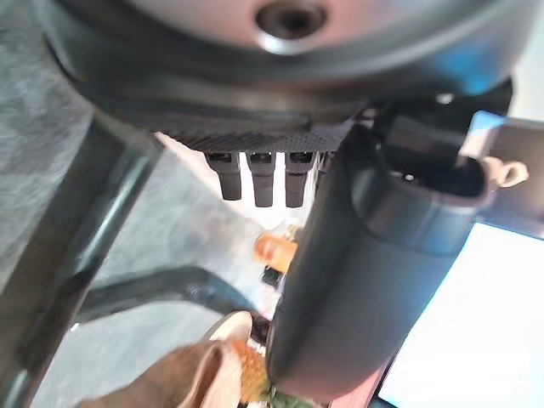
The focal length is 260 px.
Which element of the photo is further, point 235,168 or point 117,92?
point 235,168

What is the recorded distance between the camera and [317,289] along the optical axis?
0.213 feet

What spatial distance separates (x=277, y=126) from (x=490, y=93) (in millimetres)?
42

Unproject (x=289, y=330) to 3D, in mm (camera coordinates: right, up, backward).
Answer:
(1, -33, -74)

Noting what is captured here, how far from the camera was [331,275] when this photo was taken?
0.06 metres

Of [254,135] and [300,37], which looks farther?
[254,135]

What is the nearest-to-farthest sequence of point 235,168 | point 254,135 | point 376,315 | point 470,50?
point 470,50 < point 376,315 < point 254,135 < point 235,168

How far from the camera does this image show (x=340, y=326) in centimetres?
6.4

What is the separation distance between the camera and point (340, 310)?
0.206 ft

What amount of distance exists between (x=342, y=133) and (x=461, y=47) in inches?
1.45

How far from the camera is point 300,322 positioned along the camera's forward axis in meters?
0.07

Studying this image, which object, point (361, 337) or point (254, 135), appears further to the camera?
point (254, 135)

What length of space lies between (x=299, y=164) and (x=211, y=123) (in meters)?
0.08

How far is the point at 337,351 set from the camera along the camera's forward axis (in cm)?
6.7

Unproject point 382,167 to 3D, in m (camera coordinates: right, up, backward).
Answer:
(0.019, 0.009, -0.050)

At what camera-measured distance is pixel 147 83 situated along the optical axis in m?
0.05

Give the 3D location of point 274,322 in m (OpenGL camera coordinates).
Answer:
(-0.003, -0.036, -0.085)

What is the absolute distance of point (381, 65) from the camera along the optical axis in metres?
0.05

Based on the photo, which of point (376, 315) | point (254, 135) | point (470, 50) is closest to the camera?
point (470, 50)

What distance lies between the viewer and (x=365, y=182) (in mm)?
51

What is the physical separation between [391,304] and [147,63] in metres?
0.07

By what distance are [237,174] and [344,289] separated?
11.9 centimetres

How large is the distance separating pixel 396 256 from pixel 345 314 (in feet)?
0.07
